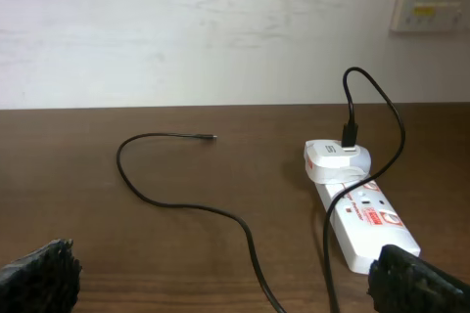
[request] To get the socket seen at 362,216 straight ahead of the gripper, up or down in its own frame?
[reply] down
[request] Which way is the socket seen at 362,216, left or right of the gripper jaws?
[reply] right
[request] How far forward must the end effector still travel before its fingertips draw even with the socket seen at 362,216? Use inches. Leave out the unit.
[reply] 7.3
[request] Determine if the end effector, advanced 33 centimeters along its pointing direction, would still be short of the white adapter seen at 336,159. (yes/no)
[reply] No.
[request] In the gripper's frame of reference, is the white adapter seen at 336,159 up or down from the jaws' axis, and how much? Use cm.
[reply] 9.6 down
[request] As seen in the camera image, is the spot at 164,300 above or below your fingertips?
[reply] Below.
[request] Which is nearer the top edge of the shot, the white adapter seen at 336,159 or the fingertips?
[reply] The white adapter seen at 336,159.
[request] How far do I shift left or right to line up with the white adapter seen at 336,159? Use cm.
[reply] 12.1 to the right
